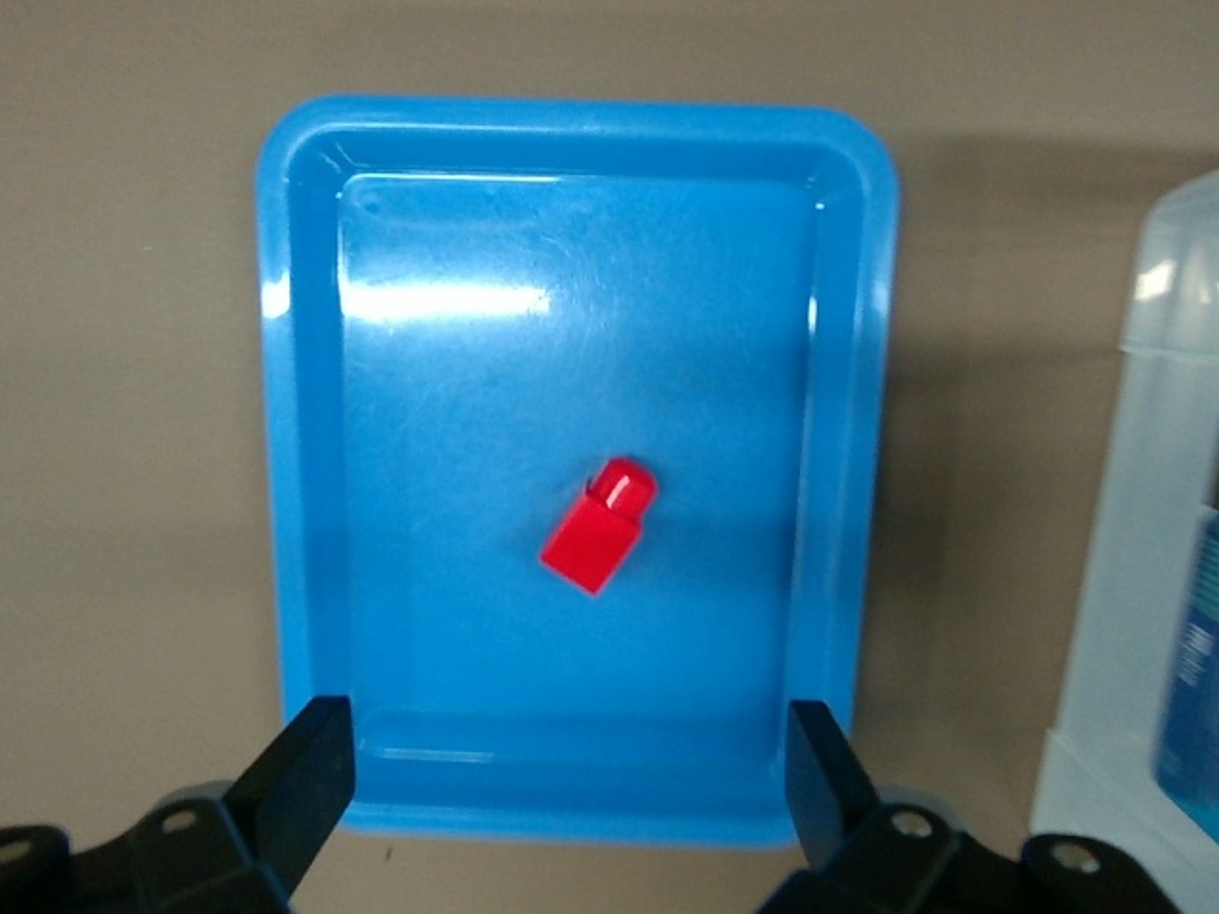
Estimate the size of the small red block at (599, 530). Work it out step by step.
True size ≈ 5.9 cm
Edges: (566, 577), (644, 469)
Apparent size = sqrt((644 - 566)^2 + (577 - 469)^2) = 133 px
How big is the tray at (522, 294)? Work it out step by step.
True size ≈ 32.9 cm
Edges: (557, 835), (579, 103)
Apparent size = sqrt((579 - 557)^2 + (835 - 103)^2) = 732 px
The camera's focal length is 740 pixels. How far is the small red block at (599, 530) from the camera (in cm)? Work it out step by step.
Distance from the camera = focal length * true size / apparent size = 740 * 5.9 / 133 = 32.8 cm
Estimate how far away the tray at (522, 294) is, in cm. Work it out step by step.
Distance from the camera = focal length * true size / apparent size = 740 * 32.9 / 732 = 33.3 cm
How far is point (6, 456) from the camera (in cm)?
35.1
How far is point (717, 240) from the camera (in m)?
0.328
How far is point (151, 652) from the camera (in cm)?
36.9
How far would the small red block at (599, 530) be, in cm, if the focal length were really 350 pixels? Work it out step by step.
Distance from the camera = focal length * true size / apparent size = 350 * 5.9 / 133 = 15.5 cm
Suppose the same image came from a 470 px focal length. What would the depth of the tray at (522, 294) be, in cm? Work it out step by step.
Distance from the camera = focal length * true size / apparent size = 470 * 32.9 / 732 = 21.1 cm
